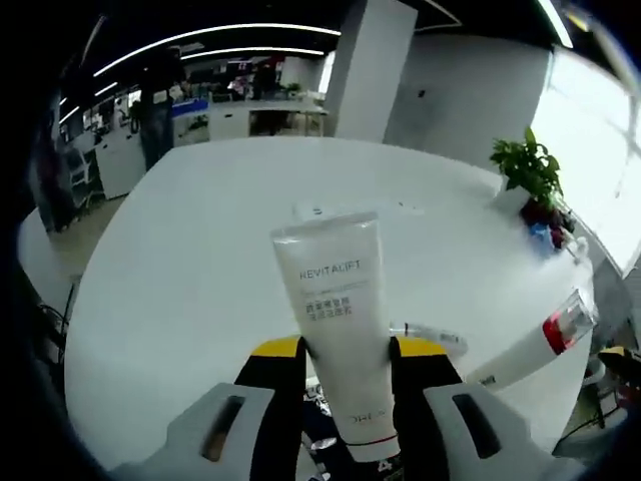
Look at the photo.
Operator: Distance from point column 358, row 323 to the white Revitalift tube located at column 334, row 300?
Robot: 17 mm
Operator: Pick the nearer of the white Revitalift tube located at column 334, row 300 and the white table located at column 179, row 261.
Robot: the white Revitalift tube
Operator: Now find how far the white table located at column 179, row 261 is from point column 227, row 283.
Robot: 93 mm
